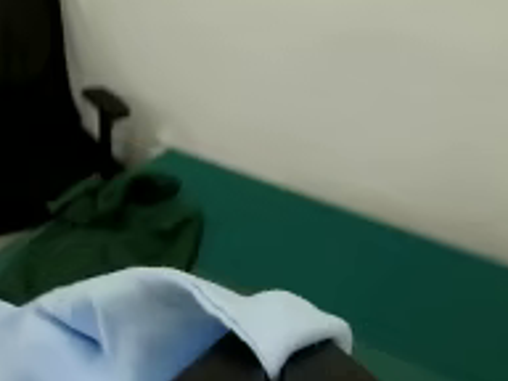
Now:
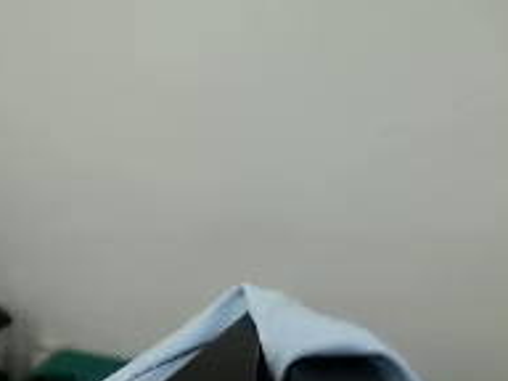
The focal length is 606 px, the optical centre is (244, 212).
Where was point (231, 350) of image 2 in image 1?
on the gripper
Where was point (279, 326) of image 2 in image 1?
on the gripper
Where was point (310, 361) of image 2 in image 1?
on the gripper
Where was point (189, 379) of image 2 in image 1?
on the gripper
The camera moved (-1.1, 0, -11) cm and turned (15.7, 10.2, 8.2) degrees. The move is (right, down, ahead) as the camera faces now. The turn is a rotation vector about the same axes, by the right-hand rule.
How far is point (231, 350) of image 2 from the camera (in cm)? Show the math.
In image 1: it moves with the camera, so can't triangulate
Estimated depth ~ 12.5 cm
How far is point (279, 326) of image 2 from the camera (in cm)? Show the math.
In image 1: it moves with the camera, so can't triangulate
Estimated depth ~ 13.9 cm
